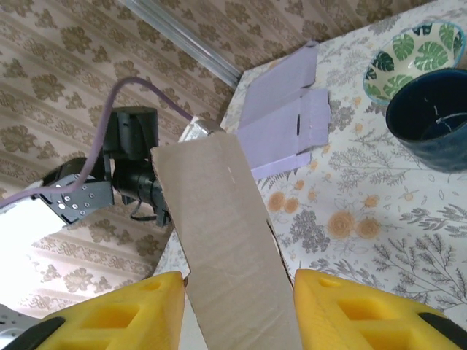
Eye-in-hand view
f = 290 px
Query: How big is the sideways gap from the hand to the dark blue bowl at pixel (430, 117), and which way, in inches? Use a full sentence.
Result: The left/right displacement of the dark blue bowl at pixel (430, 117) relative to the tool tip is 9.6 in to the right.
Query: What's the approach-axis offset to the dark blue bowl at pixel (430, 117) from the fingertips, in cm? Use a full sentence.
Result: The forward offset of the dark blue bowl at pixel (430, 117) from the gripper's fingertips along the tool axis is 27.6 cm.
